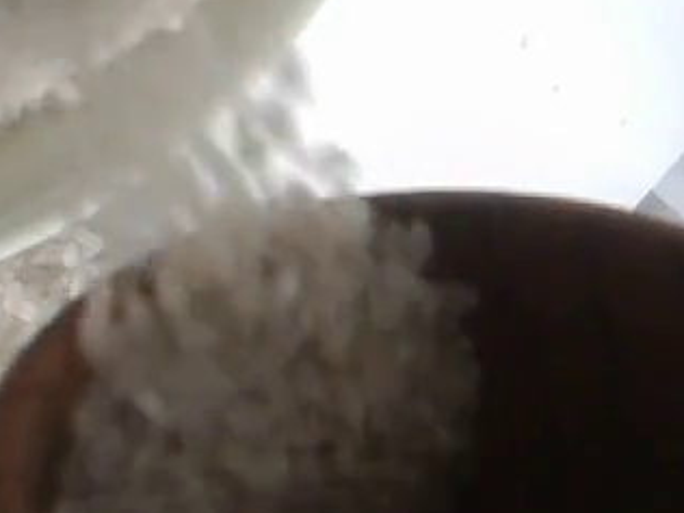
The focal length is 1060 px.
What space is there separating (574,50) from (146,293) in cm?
27.3

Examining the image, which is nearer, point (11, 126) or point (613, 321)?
point (613, 321)

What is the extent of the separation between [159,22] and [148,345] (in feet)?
0.222

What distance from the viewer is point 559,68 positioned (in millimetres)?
347

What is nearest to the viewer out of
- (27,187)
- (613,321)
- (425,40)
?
(613,321)

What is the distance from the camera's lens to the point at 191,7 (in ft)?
0.503

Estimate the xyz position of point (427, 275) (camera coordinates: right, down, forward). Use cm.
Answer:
(0.9, 0.2, 11.4)

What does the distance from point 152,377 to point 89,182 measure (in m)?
0.058

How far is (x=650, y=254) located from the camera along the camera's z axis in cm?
10.9

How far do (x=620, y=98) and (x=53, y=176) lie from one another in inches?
11.56

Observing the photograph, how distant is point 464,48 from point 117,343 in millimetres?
218

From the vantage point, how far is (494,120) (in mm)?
339

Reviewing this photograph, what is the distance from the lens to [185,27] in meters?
0.154

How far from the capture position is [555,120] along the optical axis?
37.2 cm

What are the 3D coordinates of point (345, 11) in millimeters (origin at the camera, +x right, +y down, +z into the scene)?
(1, -57, 250)

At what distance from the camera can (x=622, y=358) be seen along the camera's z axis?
4.46 inches

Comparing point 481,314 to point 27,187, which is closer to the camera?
point 481,314

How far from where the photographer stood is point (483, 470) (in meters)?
0.121

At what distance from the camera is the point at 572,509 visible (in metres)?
0.119

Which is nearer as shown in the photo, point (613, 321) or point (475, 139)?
point (613, 321)

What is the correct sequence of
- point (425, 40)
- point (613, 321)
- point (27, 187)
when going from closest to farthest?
point (613, 321), point (27, 187), point (425, 40)

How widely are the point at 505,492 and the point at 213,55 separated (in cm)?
7.4

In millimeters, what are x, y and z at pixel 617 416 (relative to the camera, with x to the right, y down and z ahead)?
(30, 18, 115)
